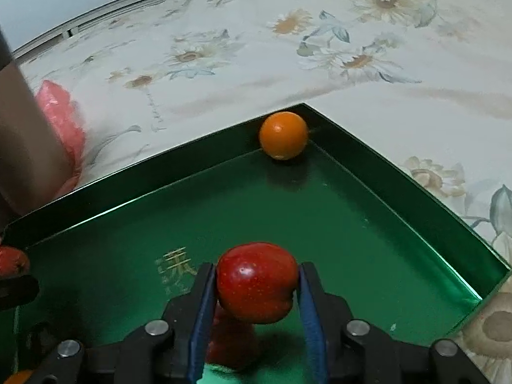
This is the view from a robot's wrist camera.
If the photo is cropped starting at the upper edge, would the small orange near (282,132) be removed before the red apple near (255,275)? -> yes
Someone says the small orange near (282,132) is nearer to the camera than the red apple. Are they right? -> no
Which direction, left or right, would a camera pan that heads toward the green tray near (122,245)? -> left
